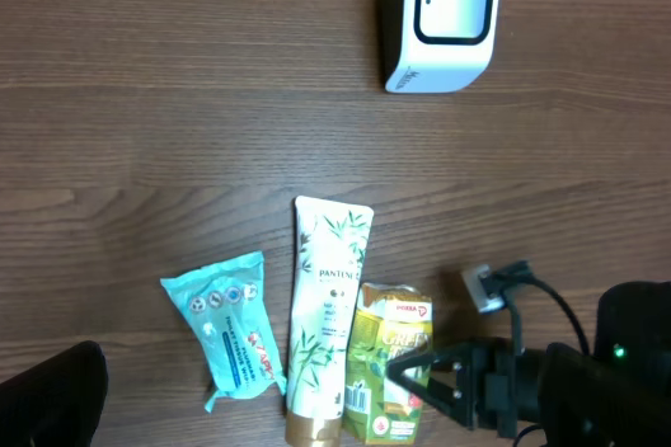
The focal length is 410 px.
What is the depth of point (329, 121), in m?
0.398
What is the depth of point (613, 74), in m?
0.472
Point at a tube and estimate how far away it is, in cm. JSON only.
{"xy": [332, 222], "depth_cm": 37.4}
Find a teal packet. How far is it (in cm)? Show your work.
Position in the image: (216, 293)
Endpoints: (211, 264), (249, 397)
Apparent span = √((249 − 211)² + (397 − 264)²) = 138 px
Real span ≈ 11.6 cm
Depth = focal length × real span / apparent span = 410 × 11.6 / 138 = 34.5 cm
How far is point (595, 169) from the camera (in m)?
0.462
